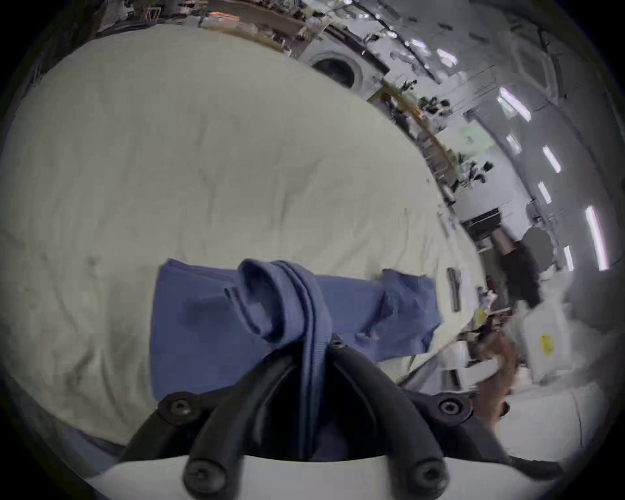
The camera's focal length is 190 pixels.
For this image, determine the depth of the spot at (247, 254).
0.193 m.
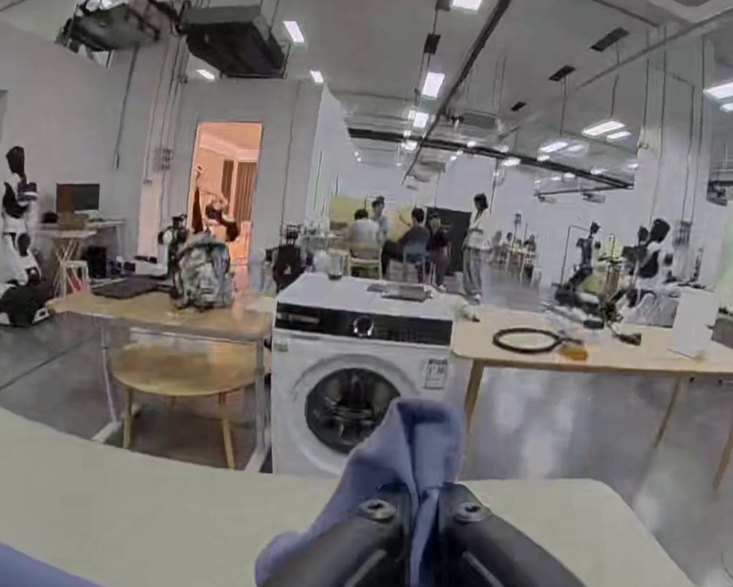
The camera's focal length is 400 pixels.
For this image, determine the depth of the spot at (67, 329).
3.050 m.
